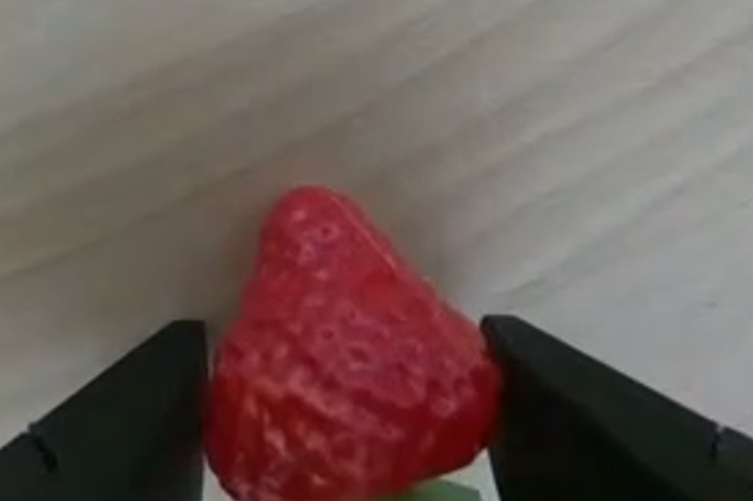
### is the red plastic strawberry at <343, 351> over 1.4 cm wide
yep

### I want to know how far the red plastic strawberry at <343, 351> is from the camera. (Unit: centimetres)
8.7 cm

